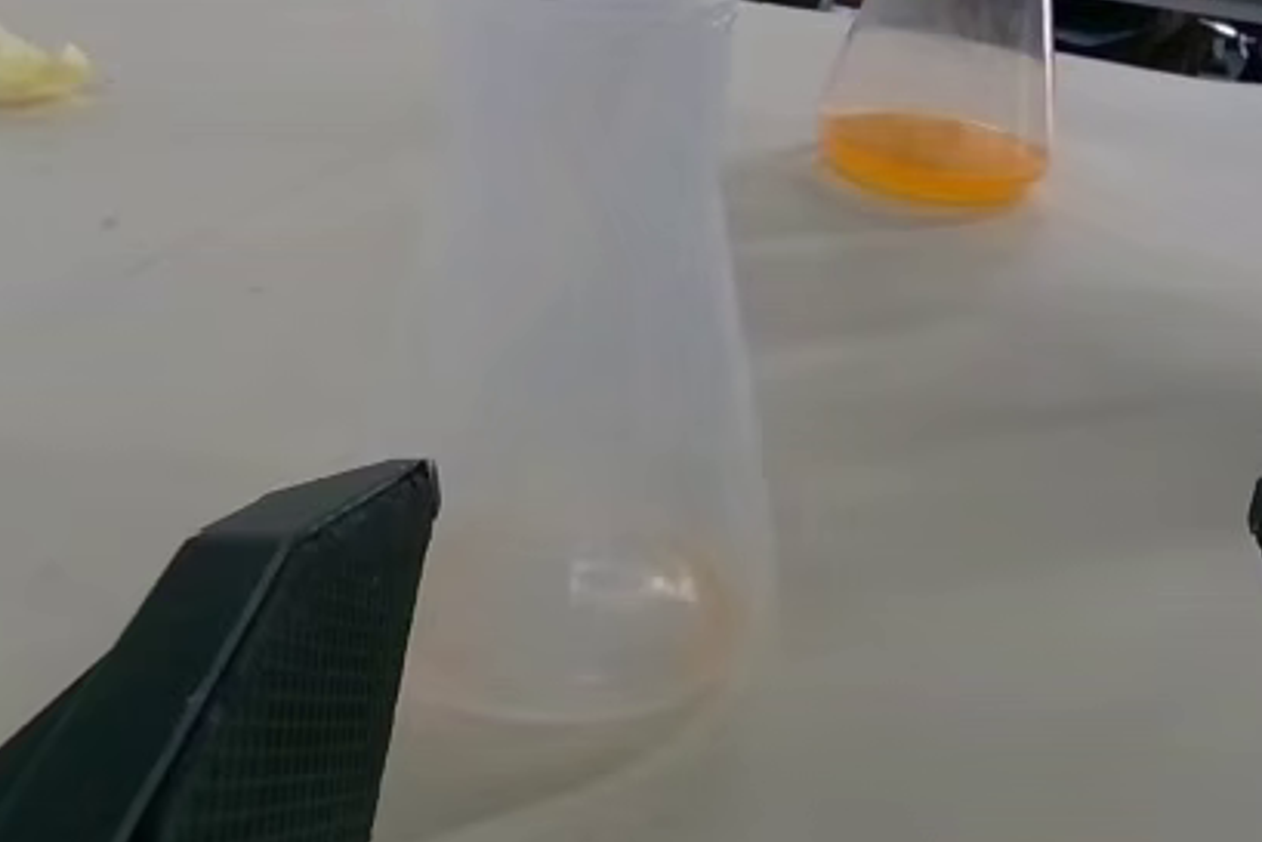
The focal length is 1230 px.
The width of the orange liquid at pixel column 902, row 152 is 3.1 cm.
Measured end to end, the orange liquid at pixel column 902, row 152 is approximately 8.3 cm.
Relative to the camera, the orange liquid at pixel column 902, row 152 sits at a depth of 45.4 cm.
